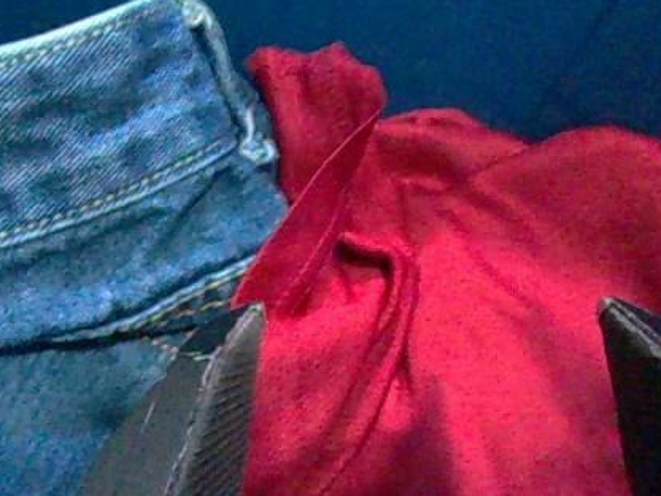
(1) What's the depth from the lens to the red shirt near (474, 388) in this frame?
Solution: 6.7 inches
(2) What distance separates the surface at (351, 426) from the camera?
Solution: 6.5 inches
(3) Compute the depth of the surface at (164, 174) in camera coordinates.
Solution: 7.0 inches
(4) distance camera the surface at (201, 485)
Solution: 3.1 inches
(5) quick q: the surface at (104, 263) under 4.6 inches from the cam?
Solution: no
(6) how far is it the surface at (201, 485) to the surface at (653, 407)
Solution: 2.4 inches
